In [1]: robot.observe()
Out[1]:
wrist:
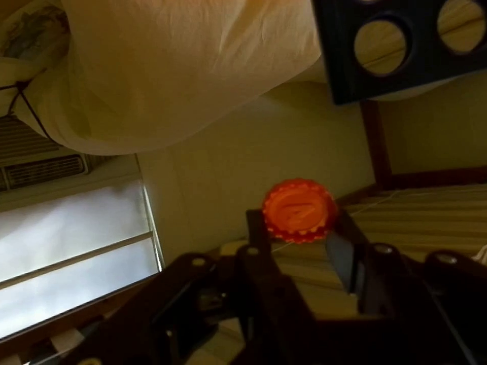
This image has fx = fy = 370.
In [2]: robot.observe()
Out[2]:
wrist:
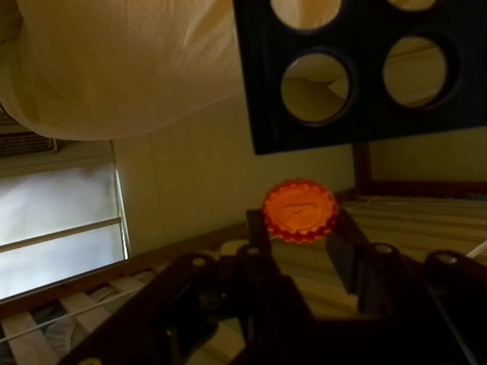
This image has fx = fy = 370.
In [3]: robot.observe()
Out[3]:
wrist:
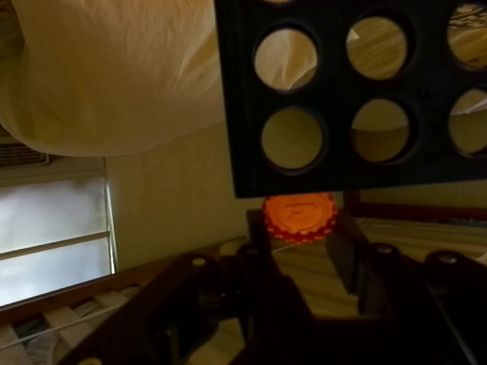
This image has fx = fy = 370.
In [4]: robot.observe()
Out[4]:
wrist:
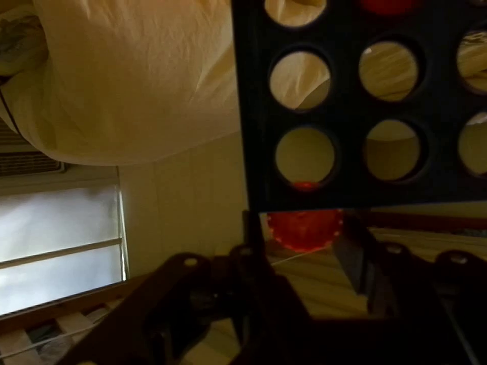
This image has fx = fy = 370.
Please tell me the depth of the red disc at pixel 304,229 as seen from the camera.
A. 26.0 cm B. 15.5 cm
B.
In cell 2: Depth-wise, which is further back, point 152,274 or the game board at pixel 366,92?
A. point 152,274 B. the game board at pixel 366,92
A.
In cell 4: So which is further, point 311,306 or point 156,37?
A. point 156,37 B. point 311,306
B.
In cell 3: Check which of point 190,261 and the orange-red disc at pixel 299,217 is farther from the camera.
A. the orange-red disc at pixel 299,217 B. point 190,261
A.
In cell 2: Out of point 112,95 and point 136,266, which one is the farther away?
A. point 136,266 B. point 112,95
A.
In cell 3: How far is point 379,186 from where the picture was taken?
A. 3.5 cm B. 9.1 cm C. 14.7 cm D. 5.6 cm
C.
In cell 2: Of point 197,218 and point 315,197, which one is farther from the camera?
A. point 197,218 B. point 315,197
A.
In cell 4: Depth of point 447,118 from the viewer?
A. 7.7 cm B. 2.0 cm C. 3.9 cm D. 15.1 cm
D.
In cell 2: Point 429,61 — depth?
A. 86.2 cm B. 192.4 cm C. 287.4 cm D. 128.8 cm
D.
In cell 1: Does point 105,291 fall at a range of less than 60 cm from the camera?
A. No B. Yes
A.
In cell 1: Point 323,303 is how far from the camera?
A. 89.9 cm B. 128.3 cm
A.
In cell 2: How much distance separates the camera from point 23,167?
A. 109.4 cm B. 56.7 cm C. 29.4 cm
A.
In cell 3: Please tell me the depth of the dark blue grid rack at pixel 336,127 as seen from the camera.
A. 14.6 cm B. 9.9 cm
A.
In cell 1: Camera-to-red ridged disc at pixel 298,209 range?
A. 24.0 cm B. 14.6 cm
B.
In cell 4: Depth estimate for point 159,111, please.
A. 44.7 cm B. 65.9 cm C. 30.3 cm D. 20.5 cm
A.
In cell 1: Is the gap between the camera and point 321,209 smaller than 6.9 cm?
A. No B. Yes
A.
